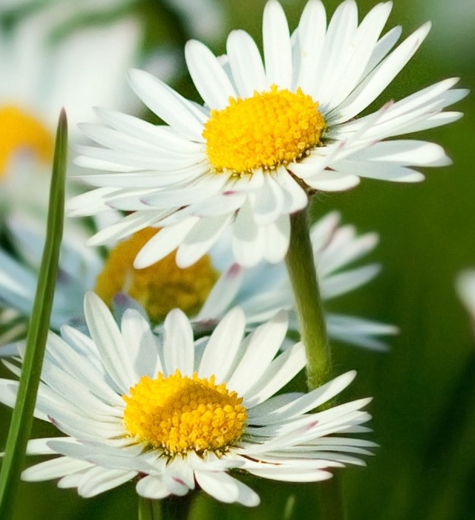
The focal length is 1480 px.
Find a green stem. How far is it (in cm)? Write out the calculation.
Position in the image: (308, 301)
Edges: (295, 214), (320, 385)
Apparent size = sqrt((320 - 295)^2 + (385 - 214)^2) = 173 px
Physical size: about 1.0 cm
Depth = focal length * physical size / apparent size = 1480 * 1.0 / 173 = 8.6 cm
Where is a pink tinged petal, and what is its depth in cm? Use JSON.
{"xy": [148, 132], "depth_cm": 10.3}
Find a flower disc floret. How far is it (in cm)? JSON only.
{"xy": [183, 414], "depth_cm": 9.2}
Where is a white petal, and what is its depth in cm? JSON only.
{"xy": [108, 342], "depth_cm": 9.6}
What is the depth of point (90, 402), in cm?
9.4
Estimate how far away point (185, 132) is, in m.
0.10
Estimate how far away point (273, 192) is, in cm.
9.0
